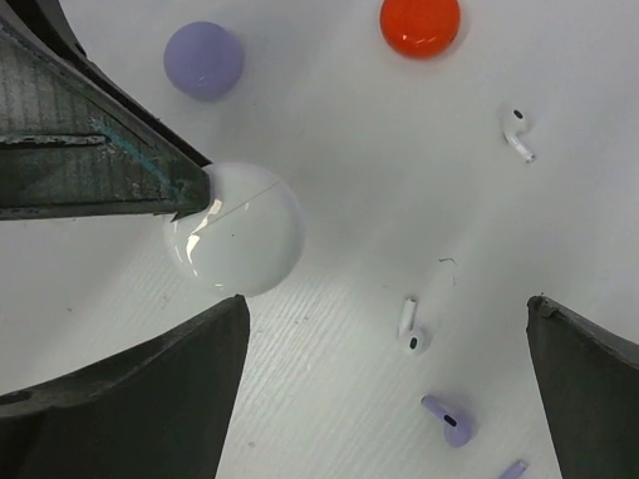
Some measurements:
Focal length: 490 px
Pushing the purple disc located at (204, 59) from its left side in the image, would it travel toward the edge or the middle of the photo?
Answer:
the middle
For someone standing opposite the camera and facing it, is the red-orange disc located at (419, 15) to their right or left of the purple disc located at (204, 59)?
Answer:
left
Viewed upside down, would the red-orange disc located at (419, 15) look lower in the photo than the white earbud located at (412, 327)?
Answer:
yes
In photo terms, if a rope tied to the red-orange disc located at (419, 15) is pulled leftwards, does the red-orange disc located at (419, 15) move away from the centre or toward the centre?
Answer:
toward the centre
